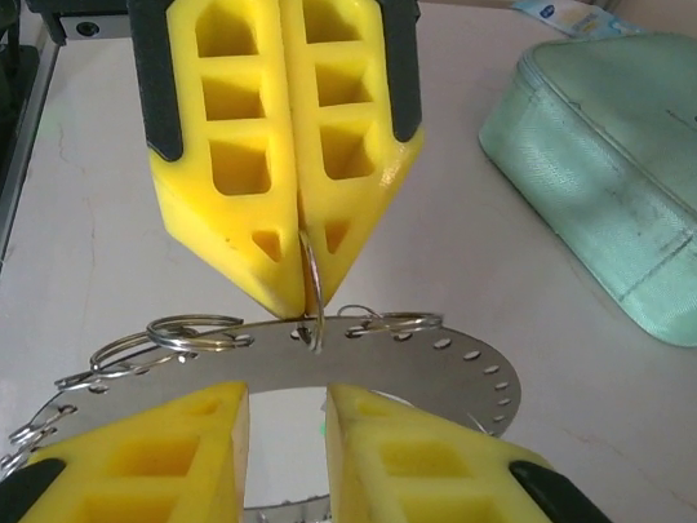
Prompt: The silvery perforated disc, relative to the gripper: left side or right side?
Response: right

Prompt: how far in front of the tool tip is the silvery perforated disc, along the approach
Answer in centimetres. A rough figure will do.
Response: 2

